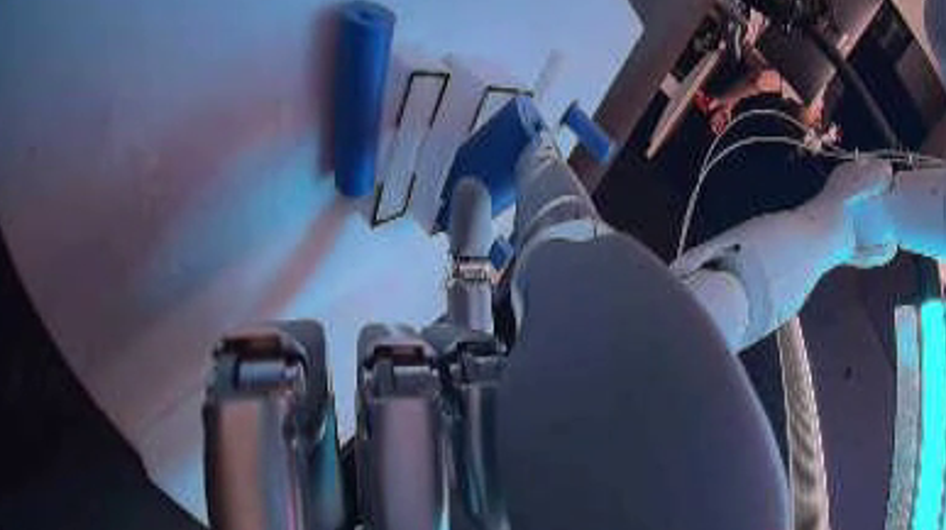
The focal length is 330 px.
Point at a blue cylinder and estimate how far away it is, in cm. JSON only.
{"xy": [365, 30], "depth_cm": 6.9}
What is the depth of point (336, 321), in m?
0.16
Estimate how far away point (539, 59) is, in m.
0.17
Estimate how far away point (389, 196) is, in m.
0.13
